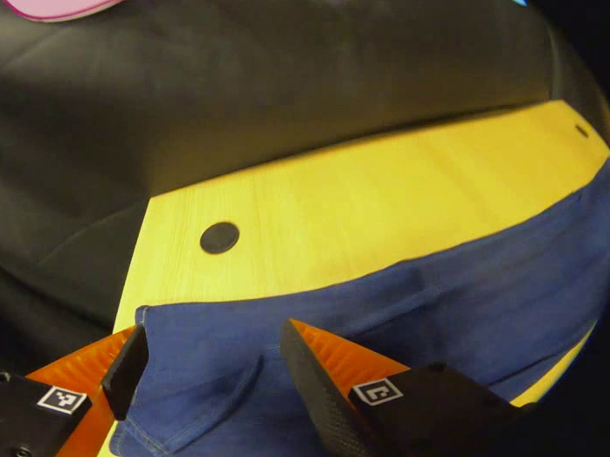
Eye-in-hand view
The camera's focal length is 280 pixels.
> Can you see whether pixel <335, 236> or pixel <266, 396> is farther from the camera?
pixel <335, 236>
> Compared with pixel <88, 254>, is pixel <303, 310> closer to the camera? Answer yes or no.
yes
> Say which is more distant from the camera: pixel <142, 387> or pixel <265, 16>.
pixel <265, 16>
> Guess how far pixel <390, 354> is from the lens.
~23.8 centimeters
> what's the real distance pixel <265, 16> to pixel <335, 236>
~35.6 centimeters
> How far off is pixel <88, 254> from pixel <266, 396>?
~55.8 centimeters
